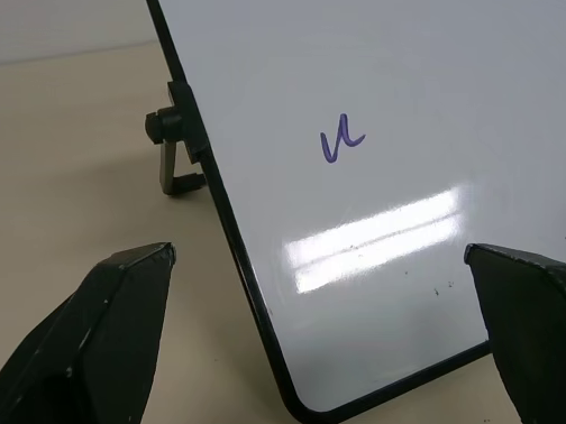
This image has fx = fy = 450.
1. Camera distance of the whiteboard located at (465, 84)? Answer in m. A rough figure will do.
The distance from the camera to the whiteboard located at (465, 84) comes out to 0.20 m.
2. what's the real distance pixel (553, 153) to the whiteboard located at (465, 84)
Answer in m. A rough figure will do.
The actual distance between pixel (553, 153) and the whiteboard located at (465, 84) is close to 0.05 m.
3. What depth would a depth sensor at the camera report for pixel (436, 95)? Answer in m. A rough figure will do.
Looking through the camera, pixel (436, 95) is about 0.19 m away.
4. Which is further into the scene, pixel (535, 285) or pixel (277, 56)?
Of pixel (535, 285) and pixel (277, 56), the more distant from the viewpoint is pixel (277, 56).
